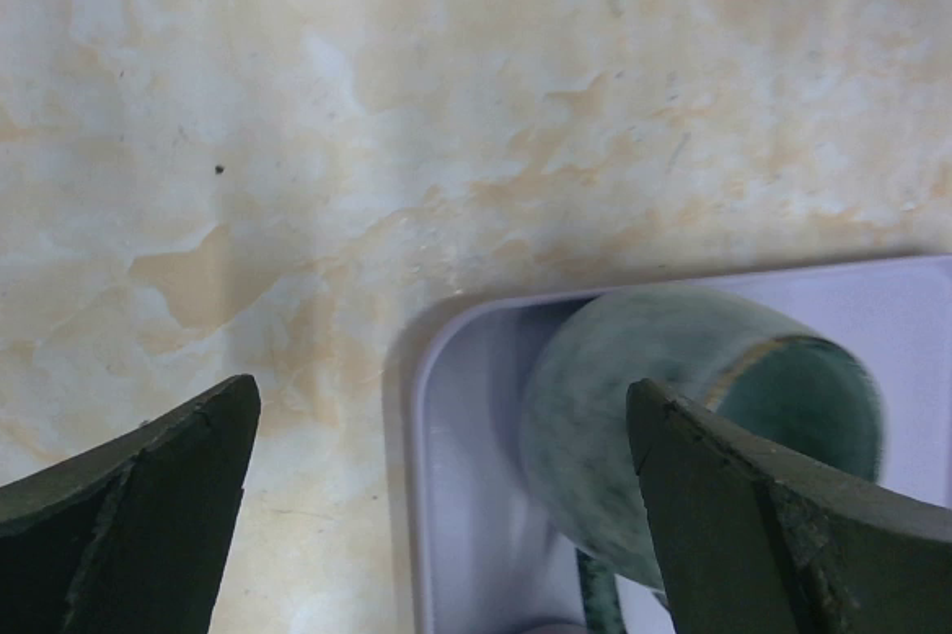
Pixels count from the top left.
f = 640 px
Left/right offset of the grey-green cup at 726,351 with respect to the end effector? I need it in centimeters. right 7.3cm
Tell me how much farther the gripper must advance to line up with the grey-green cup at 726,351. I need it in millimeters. 16mm
